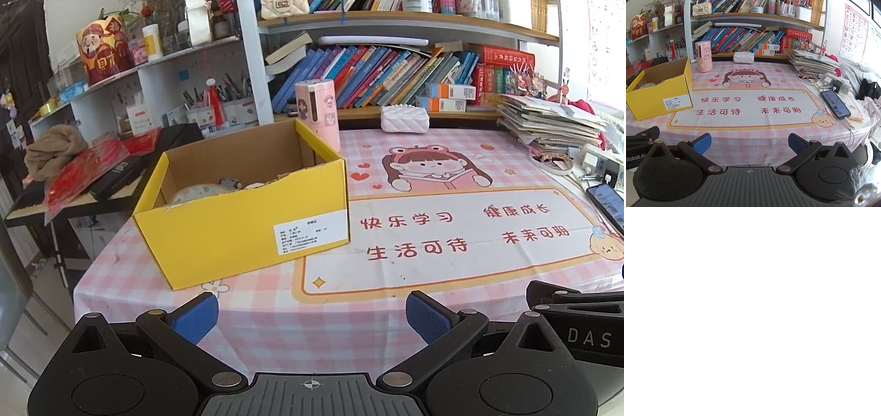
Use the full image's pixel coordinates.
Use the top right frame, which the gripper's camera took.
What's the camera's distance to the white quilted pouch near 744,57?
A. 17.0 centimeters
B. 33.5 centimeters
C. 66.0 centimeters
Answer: C
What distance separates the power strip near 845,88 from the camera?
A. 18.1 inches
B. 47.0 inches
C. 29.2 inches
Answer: A
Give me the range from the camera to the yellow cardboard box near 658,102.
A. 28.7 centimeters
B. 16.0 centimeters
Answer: A
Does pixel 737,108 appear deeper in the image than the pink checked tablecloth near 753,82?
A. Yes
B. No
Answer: B
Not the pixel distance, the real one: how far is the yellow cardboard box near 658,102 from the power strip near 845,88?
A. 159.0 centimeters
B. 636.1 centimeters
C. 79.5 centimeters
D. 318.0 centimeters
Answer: C
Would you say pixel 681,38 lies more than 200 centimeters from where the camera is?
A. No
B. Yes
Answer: A
